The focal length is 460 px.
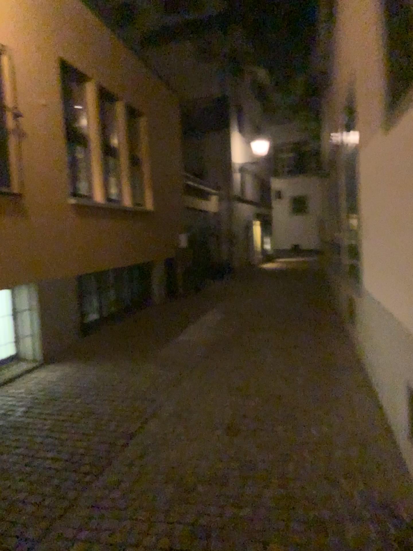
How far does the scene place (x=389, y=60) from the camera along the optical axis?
312 centimetres

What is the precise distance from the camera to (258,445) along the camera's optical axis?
10.9 feet

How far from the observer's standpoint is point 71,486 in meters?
2.95

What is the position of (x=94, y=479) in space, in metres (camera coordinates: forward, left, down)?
(3.02, 0.72, 1.37)

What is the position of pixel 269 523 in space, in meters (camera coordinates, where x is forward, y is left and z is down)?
(2.42, -0.33, 1.33)

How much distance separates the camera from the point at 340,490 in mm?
2654

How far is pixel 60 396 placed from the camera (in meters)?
4.54

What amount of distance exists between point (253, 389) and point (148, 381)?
1.17m

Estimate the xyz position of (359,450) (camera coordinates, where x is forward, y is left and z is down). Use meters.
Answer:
(3.13, -1.04, 1.22)

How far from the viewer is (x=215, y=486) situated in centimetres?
282

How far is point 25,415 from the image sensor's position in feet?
13.4

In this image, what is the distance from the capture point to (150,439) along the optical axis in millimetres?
3572

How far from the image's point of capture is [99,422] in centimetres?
394

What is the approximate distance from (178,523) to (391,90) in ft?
9.86
